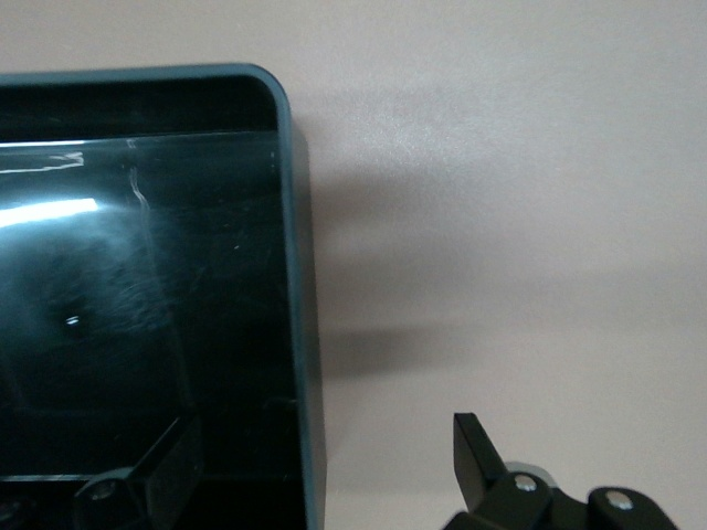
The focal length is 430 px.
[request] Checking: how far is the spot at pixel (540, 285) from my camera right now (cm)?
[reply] 25.1
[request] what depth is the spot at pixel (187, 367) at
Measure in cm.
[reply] 27.3
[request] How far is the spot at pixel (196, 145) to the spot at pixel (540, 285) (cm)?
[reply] 21.5
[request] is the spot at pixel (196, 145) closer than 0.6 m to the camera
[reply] yes
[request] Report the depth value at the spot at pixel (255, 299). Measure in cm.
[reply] 26.1
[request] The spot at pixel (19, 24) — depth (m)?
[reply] 0.231
